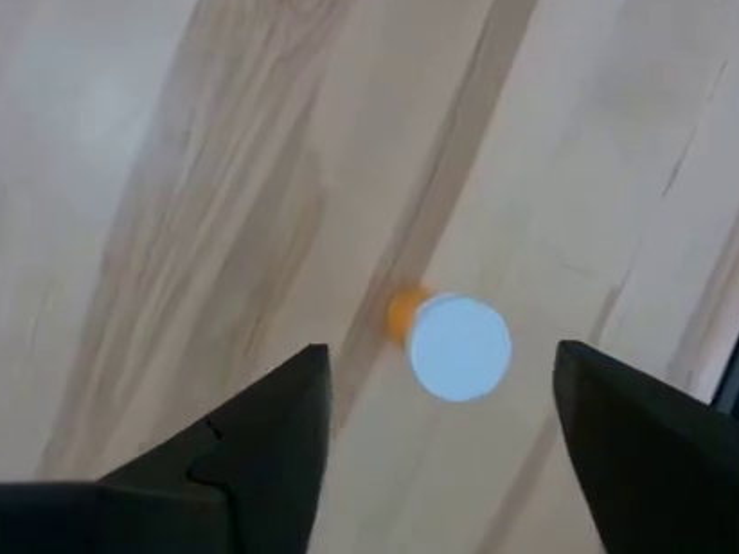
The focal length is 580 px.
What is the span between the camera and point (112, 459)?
7.89 inches

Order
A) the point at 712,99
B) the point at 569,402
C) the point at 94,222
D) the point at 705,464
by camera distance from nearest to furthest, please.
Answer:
the point at 705,464 < the point at 569,402 < the point at 94,222 < the point at 712,99

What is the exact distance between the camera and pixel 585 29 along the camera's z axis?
205 millimetres

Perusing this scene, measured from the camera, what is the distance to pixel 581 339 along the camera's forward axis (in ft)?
0.708

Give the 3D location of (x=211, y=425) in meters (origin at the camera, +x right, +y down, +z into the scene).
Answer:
(-0.020, 0.018, 0.073)

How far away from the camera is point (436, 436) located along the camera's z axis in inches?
8.38

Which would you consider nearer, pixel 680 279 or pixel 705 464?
pixel 705 464

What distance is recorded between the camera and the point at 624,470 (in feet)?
0.262

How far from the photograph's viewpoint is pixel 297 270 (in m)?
0.202

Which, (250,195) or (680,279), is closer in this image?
(250,195)

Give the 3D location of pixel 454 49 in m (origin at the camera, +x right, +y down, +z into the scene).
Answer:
(0.030, -0.080, 0.201)

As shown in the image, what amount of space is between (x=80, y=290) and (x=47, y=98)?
0.205 ft

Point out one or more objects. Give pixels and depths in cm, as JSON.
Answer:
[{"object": "white-capped orange bottle", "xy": [450, 344], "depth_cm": 14.8}]

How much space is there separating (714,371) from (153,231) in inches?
8.49

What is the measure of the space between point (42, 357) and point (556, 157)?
0.622 ft

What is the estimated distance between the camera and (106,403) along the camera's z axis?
199mm

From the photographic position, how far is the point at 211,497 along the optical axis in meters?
0.056

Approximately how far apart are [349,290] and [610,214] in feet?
0.330
